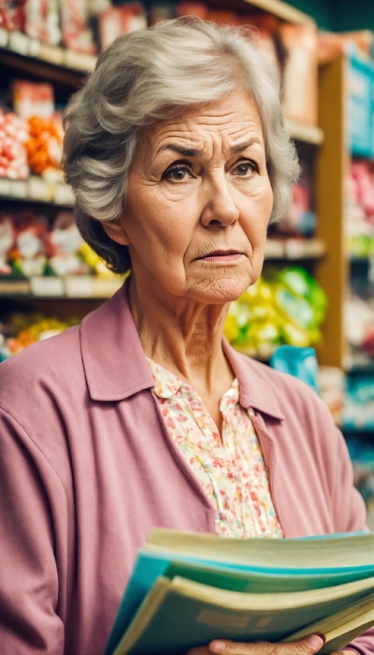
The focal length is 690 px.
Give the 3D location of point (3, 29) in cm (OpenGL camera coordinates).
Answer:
(-55, 89, -206)

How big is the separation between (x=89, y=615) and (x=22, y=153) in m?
1.46

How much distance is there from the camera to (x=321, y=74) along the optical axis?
3.57 meters

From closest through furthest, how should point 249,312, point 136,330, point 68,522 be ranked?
point 68,522
point 136,330
point 249,312

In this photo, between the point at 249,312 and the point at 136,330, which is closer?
the point at 136,330

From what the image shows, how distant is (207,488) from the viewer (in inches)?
50.9

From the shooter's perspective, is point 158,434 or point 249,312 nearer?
point 158,434

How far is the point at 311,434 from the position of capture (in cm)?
160

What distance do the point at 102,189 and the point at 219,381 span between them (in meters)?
0.48

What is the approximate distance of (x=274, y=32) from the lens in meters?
3.33

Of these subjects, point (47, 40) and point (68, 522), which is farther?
point (47, 40)

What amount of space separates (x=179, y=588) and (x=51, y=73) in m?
2.02

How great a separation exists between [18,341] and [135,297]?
92 centimetres

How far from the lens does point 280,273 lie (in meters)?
3.45

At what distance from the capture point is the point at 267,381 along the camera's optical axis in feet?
5.33

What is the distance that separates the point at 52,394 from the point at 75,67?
4.83 feet

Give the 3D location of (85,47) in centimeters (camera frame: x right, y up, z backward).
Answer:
(-35, 96, -237)

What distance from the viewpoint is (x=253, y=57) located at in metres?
1.37

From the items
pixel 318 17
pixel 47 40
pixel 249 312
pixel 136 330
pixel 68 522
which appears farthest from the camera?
pixel 318 17

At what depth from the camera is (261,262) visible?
4.69ft

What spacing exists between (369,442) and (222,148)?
324 cm

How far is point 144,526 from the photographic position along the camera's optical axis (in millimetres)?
1193

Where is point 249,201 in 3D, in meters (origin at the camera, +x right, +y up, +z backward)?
(0.12, 0.25, -1.35)
